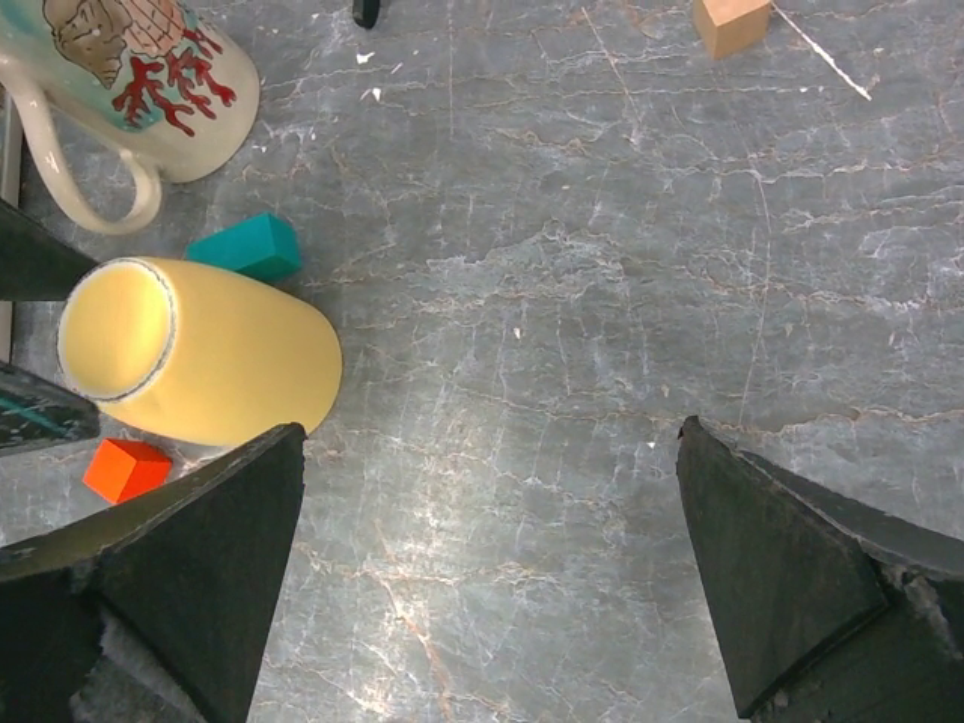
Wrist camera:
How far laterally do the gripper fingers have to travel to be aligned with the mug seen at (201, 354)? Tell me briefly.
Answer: Just about 0.109 m left.
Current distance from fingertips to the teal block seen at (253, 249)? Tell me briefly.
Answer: About 0.225 m straight-line.
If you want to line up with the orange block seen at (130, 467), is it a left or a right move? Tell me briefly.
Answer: Left!
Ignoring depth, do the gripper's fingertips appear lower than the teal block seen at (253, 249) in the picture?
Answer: Yes.
